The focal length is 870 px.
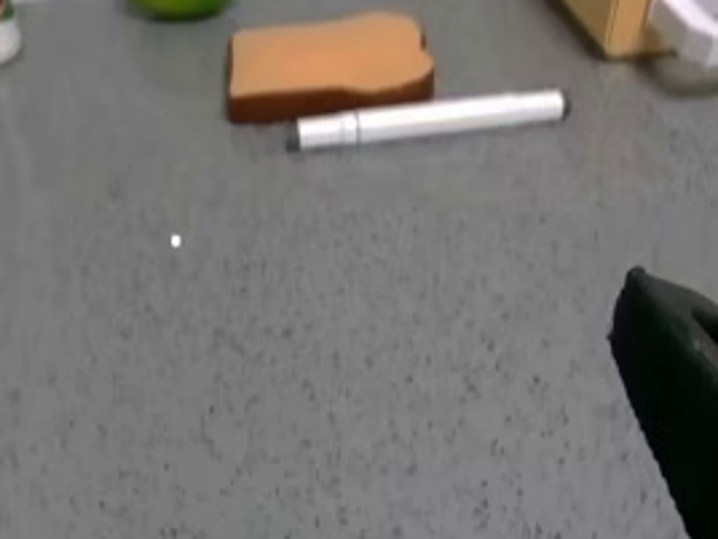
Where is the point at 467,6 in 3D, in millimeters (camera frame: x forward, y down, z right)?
(610, -173, 69)

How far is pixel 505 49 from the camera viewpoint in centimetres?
56.1

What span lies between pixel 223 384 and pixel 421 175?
170mm

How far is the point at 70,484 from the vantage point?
0.308 metres

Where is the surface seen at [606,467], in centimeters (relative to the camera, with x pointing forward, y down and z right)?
(32.1, 7.2, 8.7)

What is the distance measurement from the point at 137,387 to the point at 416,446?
11.4cm

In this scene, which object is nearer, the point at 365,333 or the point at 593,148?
the point at 365,333

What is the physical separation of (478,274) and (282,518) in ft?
0.503

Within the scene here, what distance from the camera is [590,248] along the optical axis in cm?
41.6

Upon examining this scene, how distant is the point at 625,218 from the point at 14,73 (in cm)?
38.3

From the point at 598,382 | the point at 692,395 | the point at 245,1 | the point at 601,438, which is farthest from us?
the point at 245,1

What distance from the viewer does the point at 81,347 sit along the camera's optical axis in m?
0.362

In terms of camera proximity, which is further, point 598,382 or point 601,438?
point 598,382

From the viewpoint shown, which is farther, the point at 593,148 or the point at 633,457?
the point at 593,148

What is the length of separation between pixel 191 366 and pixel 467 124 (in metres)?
0.214

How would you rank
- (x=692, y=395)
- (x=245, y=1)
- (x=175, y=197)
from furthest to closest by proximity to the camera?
(x=245, y=1) > (x=175, y=197) > (x=692, y=395)

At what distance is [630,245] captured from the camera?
418mm

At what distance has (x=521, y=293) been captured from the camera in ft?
1.283

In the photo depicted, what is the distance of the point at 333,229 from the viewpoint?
1.399ft

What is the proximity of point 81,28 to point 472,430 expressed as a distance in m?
0.427

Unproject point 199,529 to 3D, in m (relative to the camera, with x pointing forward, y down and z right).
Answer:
(0.295, 0.092, -0.056)

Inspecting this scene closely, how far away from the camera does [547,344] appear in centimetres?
36.8

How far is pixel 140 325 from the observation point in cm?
37.3
